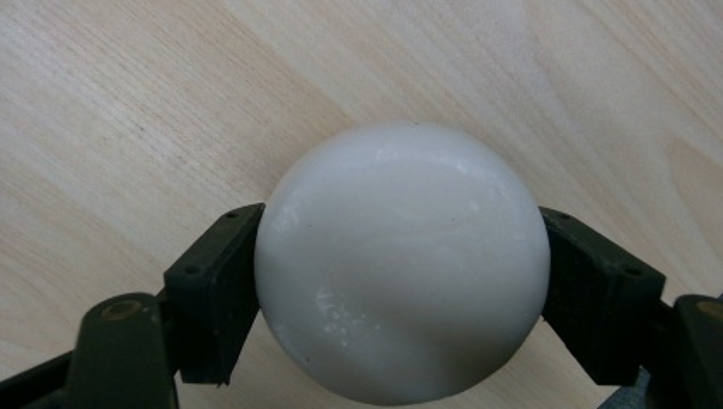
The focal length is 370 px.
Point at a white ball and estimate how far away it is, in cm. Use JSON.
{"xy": [403, 249], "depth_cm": 7.2}
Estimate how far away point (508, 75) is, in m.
0.122
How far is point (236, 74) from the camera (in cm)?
12.0
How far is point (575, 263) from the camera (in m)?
0.076
